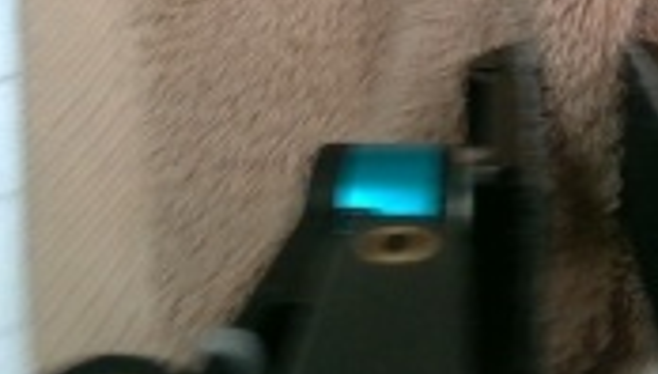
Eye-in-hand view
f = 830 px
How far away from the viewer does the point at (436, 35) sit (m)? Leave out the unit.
0.098
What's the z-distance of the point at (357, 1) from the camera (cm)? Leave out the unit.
10.7
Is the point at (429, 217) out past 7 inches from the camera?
No
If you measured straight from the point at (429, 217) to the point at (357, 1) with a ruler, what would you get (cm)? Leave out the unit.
4.2
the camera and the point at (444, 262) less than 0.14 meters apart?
Yes
